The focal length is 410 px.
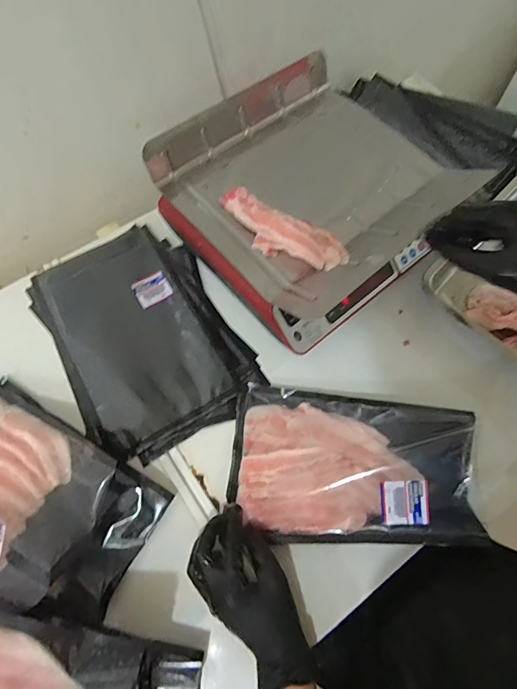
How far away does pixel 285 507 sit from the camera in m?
0.492

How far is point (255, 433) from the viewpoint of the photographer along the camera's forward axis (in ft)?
1.776

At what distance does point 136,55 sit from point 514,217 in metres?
0.542

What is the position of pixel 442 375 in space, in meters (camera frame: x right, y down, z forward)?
(0.267, 0.045, 0.593)

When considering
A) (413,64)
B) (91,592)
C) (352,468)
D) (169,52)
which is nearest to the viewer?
(91,592)

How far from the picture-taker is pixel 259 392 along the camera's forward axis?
1.842ft

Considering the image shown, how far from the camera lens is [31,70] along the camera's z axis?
53.0cm

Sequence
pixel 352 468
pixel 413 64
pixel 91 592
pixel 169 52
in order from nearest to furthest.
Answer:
pixel 91 592, pixel 352 468, pixel 169 52, pixel 413 64

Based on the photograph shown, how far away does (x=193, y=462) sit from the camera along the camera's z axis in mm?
530

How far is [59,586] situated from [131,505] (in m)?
0.107

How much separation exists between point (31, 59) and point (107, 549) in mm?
615

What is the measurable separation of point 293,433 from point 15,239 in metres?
0.565

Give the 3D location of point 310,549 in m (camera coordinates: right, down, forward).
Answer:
(0.060, 0.240, 0.478)

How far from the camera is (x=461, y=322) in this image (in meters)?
0.582

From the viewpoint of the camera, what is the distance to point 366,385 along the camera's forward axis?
603 mm

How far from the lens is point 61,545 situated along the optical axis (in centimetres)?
43.0

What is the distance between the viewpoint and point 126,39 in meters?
0.558

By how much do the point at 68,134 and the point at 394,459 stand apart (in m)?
0.651

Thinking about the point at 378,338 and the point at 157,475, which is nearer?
the point at 157,475

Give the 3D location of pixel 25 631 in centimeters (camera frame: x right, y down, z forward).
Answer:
(-21.7, 26.7, 38.1)

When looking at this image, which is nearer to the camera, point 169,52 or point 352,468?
point 352,468

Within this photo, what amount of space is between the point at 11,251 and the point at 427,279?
2.265 feet

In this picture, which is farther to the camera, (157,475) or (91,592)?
(157,475)
